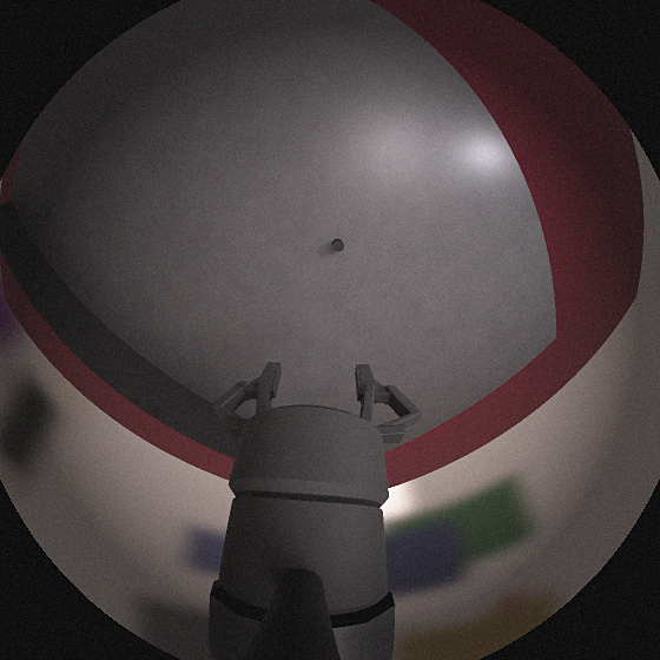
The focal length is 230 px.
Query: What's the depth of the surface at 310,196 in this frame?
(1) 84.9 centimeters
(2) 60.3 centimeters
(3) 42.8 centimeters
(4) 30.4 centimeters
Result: 4
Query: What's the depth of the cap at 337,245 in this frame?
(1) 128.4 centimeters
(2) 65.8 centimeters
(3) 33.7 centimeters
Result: 3
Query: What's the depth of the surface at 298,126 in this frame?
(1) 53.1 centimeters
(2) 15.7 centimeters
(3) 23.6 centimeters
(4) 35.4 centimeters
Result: 3
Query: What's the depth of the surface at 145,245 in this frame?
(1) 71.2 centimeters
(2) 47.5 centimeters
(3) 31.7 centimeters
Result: 3
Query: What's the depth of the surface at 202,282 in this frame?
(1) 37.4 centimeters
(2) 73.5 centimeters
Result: 1
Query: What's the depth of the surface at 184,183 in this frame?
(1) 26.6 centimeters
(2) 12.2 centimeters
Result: 1
